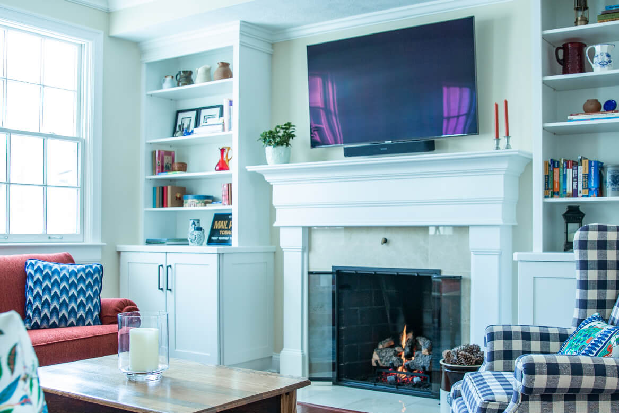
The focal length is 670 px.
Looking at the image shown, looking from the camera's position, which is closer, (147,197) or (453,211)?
(453,211)

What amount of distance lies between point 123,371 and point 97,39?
329 centimetres

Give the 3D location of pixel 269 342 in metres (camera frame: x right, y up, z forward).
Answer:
(-0.28, -0.98, 4.83)

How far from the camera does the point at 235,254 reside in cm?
456

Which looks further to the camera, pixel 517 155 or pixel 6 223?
pixel 6 223

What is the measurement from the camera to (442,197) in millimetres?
3827

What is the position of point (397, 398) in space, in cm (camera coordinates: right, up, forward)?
(53, -116, 399)

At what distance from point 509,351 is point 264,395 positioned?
0.91 meters

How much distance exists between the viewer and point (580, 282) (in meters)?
2.47

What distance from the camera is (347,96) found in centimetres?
438

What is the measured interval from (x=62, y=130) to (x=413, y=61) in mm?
2531

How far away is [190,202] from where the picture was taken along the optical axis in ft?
16.7

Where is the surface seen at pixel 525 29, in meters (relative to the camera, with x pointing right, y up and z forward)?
(1.24, 1.01, 3.81)

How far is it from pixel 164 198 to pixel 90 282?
4.27ft

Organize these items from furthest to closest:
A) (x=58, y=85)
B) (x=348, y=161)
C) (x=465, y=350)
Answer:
(x=58, y=85) → (x=348, y=161) → (x=465, y=350)

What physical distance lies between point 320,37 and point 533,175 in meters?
1.89

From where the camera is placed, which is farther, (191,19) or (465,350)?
(191,19)

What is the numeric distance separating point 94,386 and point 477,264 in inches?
87.4

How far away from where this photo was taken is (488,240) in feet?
12.1

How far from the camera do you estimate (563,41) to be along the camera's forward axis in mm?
3597

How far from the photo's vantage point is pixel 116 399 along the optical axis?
81.8 inches

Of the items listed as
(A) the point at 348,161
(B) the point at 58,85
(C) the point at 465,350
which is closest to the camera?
(C) the point at 465,350

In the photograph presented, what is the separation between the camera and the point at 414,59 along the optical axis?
13.4ft
